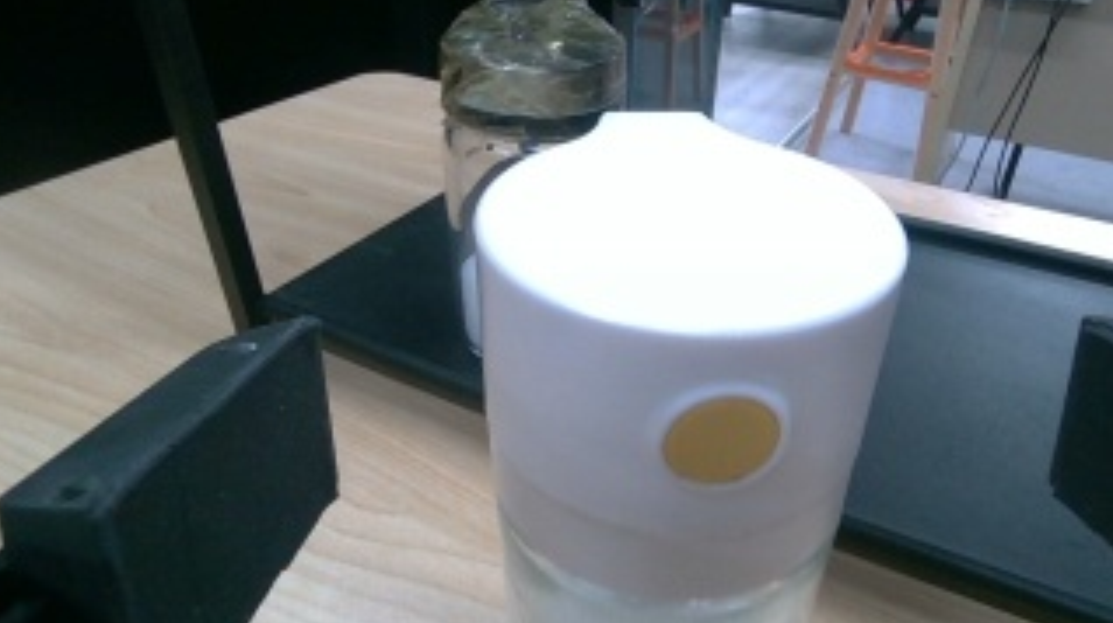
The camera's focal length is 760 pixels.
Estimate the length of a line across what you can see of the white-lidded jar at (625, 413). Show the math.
Real span: about 5.2 cm
Opposite edges: (488, 413), (866, 413)
Span in the image = 866 - 488 = 378 px
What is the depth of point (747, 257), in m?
0.094
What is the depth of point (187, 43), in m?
0.229
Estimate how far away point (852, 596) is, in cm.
20.3
